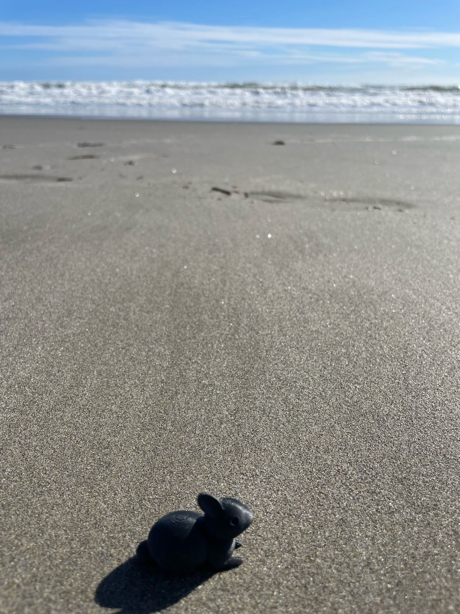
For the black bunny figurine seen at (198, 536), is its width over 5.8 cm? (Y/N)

N

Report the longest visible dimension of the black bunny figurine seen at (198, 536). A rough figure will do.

6 cm

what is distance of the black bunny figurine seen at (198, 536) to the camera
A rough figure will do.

42 cm

